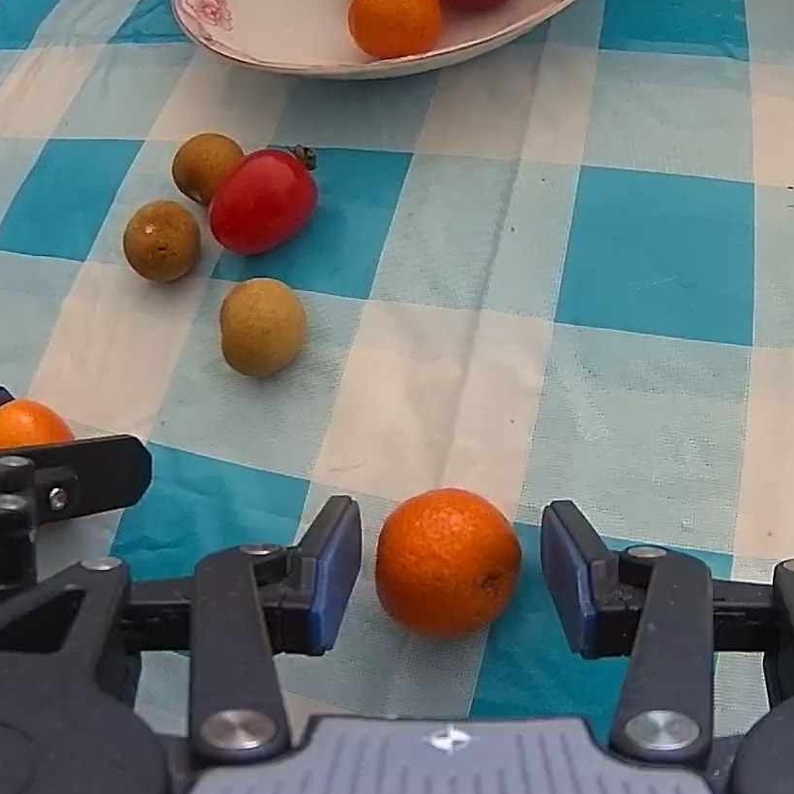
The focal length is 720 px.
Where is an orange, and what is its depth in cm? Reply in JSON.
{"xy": [448, 560], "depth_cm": 13.2}
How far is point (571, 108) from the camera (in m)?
0.234
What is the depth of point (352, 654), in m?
0.170
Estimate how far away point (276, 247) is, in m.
0.230
